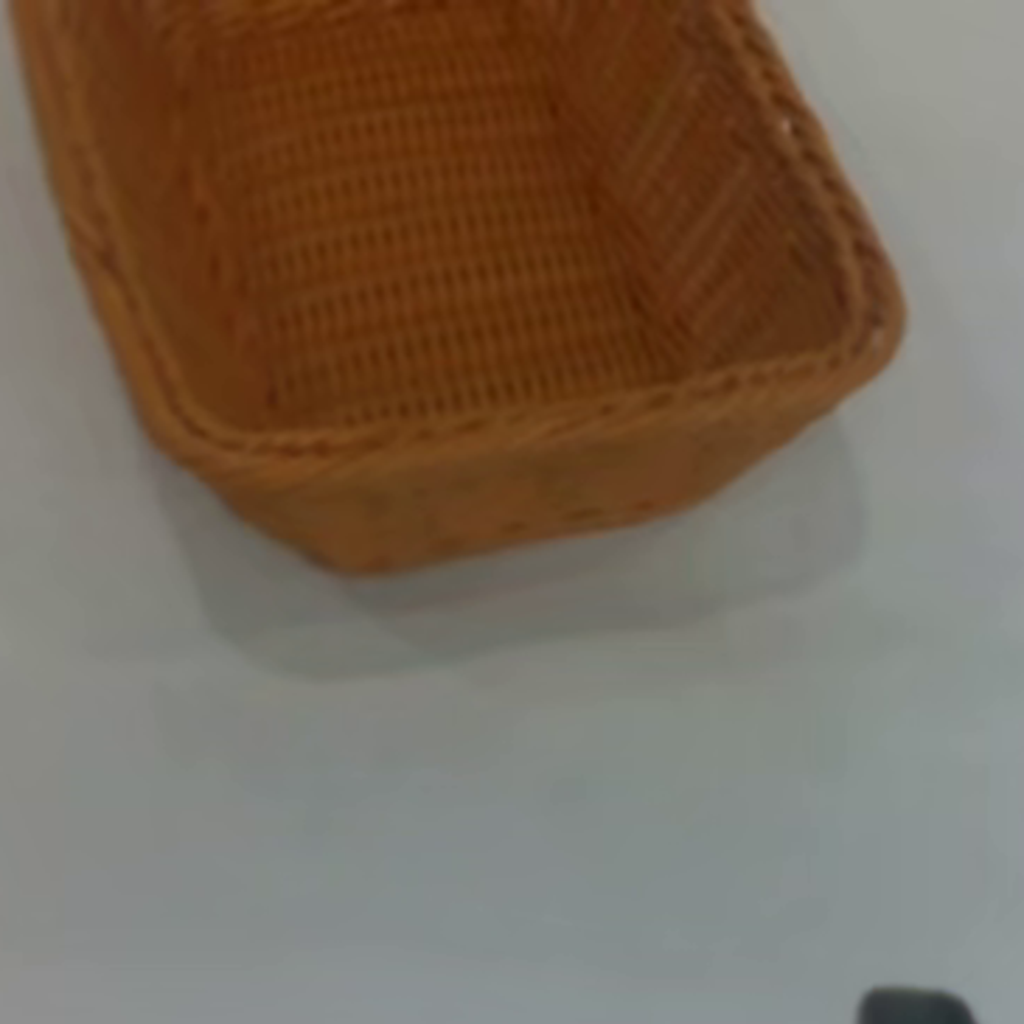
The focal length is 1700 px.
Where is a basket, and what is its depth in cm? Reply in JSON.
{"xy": [455, 279], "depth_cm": 54.7}
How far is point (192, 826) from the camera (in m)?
0.456
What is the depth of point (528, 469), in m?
0.429
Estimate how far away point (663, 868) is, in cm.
46.0
